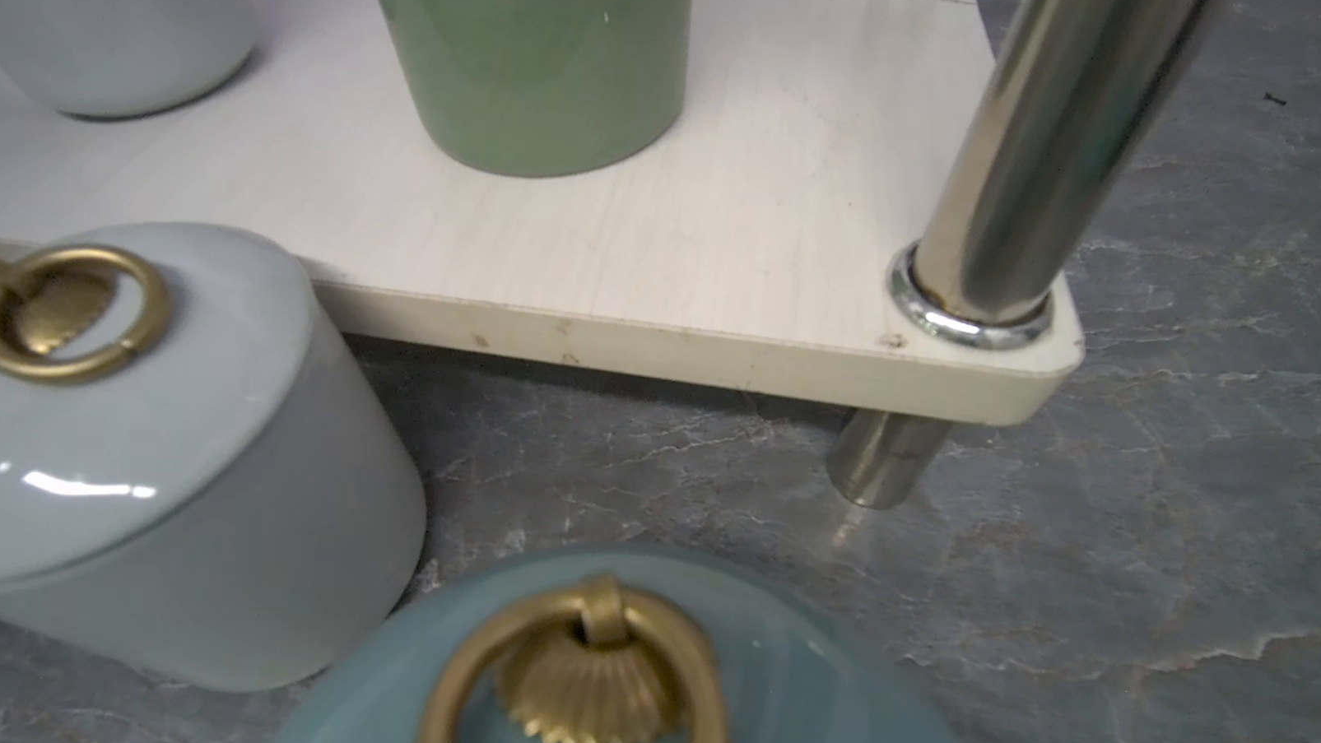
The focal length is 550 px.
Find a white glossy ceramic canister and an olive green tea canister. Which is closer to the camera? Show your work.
White glossy ceramic canister: pixel (173, 513), depth ≈ 8.3 cm
Olive green tea canister: pixel (541, 46), depth ≈ 12.2 cm
Compare the depths: 8.3 < 12.2
Closer to the camera: white glossy ceramic canister
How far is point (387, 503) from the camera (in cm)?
13.3
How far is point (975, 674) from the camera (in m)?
0.137
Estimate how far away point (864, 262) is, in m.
0.123
